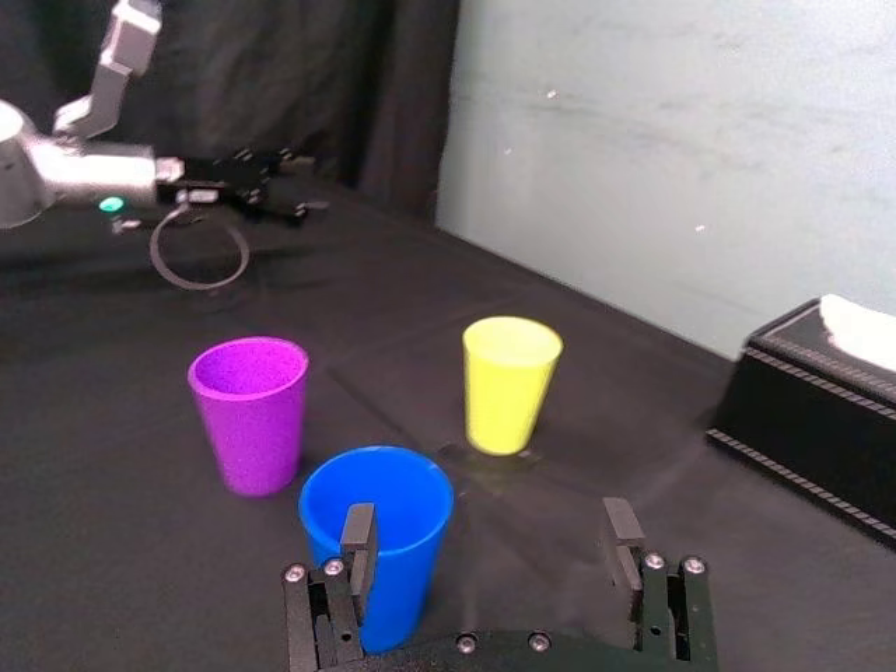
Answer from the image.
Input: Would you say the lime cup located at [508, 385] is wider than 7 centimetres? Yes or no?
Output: No
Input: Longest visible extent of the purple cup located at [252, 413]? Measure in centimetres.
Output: 9.5 centimetres
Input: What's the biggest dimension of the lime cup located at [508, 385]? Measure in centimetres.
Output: 9.7 centimetres
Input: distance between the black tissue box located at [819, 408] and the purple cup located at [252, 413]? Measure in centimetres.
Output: 34.9 centimetres
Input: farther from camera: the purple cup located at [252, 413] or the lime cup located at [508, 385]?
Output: The lime cup
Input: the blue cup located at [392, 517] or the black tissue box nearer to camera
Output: The blue cup
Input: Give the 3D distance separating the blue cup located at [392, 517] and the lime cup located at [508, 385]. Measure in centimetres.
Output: 11.5 centimetres
